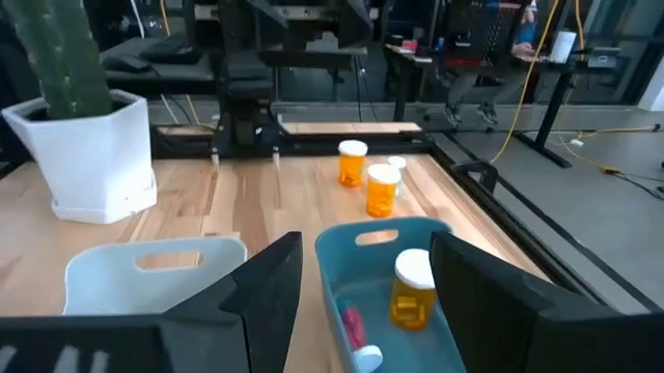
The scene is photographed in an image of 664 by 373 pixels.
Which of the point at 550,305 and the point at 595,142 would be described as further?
the point at 595,142

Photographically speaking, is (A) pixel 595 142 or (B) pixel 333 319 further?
(A) pixel 595 142

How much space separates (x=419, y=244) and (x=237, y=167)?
36.0 centimetres

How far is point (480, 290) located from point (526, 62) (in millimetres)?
2714

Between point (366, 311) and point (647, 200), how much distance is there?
3.06 meters

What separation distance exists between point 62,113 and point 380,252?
391 millimetres

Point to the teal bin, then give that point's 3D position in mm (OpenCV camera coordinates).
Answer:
(365, 244), at (26, 58, 347)

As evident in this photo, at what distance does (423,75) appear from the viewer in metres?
2.89

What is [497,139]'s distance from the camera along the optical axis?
3.33 meters

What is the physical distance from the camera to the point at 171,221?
44.4cm

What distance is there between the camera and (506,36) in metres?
2.21

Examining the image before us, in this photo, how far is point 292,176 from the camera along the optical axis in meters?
0.57

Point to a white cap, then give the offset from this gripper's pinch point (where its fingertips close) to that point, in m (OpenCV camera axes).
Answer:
(365, 357), offset (0.005, 0.090, 0.104)

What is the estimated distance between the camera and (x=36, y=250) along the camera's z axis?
380 mm

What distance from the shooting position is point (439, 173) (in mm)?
623

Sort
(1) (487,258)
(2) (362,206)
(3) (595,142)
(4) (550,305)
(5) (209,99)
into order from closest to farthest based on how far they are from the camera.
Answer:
(4) (550,305), (1) (487,258), (2) (362,206), (5) (209,99), (3) (595,142)

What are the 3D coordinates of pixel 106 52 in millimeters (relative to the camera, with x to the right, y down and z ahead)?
(-637, -367, 909)

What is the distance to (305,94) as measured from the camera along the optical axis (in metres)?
3.54

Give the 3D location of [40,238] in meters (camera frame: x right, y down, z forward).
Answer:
(-0.354, 0.061, 0.395)
